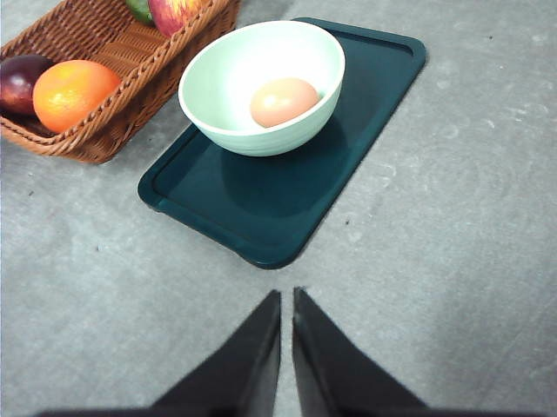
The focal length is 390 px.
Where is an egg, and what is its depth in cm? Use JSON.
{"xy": [283, 102], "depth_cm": 31.0}
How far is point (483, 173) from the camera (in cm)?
29.6
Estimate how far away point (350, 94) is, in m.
0.362
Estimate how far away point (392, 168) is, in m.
0.313
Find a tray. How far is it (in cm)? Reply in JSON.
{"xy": [278, 209], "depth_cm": 30.7}
